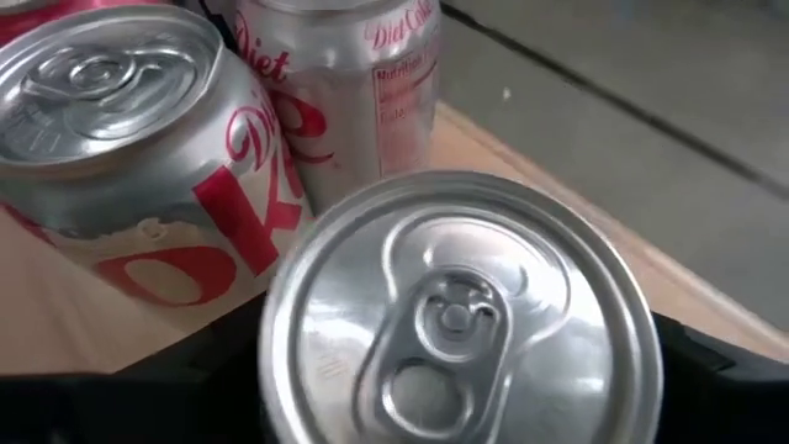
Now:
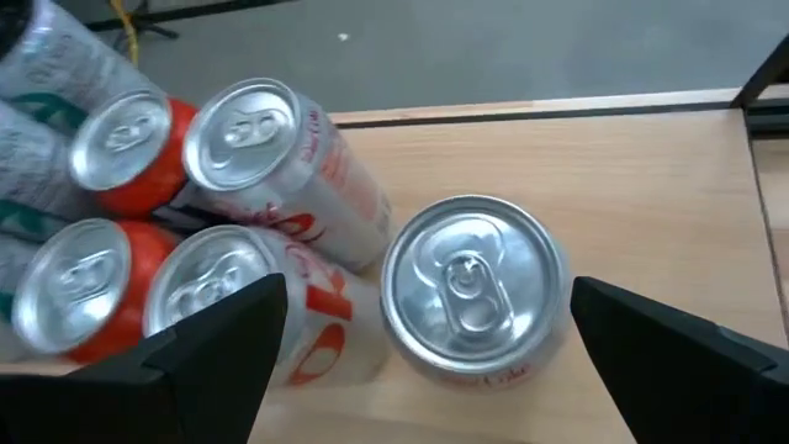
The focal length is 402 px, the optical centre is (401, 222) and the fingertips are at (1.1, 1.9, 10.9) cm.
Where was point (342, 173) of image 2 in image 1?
[403, 107]
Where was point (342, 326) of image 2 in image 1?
[235, 268]
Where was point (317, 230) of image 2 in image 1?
[321, 150]
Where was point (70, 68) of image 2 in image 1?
out of view
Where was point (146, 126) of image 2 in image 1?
out of view
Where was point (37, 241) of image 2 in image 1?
out of view
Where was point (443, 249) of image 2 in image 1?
[454, 246]
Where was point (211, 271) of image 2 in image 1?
[137, 53]
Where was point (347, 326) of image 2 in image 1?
[242, 275]
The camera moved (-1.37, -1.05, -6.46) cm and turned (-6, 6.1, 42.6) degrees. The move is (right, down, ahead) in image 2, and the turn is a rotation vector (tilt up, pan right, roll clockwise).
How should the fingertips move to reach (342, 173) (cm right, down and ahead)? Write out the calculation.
Match in image 1: (403, 107)
Lens distortion: small
Without the rotation = (403, 107) rotated by (6, -6.1, -42.6) degrees = (265, 108)
Disparity in x = 265 - 342 = -77 px
Pixels from centre = 265 - 401 = -136 px
Depth = (focal length × move right - pixels from centre × move ahead) / disparity = (402 × (-1.37) - (-136) × (-6.46)) / (-77) = (-550.74 - 878.56) / (-77) = -1429.3 / (-77) = 18.6 cm
Right of the camera = (x - centre x) × depth / focal length = (342 - 401) × 18.6 / 402 = -2.7 cm
Down from the camera = (y - centre y) × depth / focal length = (173 - 222) × 18.6 / 402 = -2.3 cm
Offset = (right, down, depth) - fingertips = (-2.7, -2.3, 18.6) - (1.1, 1.9, 10.9) = (-3.8, -4.2, 7.7) cm
Between the fingers? no
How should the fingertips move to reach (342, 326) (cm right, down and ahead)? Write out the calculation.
Match in image 1: (235, 268)
Lens distortion: small
Without the rotation = (235, 268) rotated by (6, -6.1, -42.6) degrees = (254, 348)
Disparity in x = 254 - 342 = -88 px
Pixels from centre = 254 - 401 = -147 px
Depth = (focal length × move right - pixels from centre × move ahead) / disparity = (402 × (-1.37) - (-147) × (-6.46)) / (-88) = (-550.74 - 949.62) / (-88) = -1500.36 / (-88) = 17.0 cm
Right of the camera = (x - centre x) × depth / focal length = (342 - 401) × 17.0 / 402 = -2.5 cm
Down from the camera = (y - centre y) × depth / focal length = (326 - 222) × 17.0 / 402 = 4.4 cm
Offset = (right, down, depth) - fingertips = (-2.5, 4.4, 17.0) - (1.1, 1.9, 10.9) = (-3.6, 2.5, 6.1) cm
Between the fingers? no
